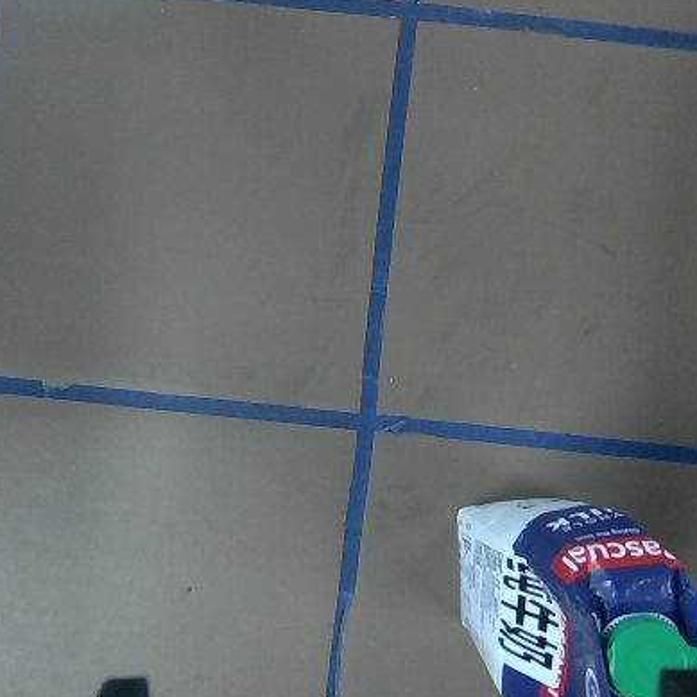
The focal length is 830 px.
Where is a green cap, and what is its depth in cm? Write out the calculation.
Pixel: (645, 642)
Edges: (614, 683), (677, 633)
Size in the image = √((677 - 614)² + (683 - 633)²) = 80 px
Physical size ≈ 3.0 cm
Distance = focal length · physical size / size in the image = 830 · 3.0 / 80 = 31.1 cm
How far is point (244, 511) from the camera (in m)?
0.495
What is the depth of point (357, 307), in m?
0.491
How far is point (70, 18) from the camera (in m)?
0.482
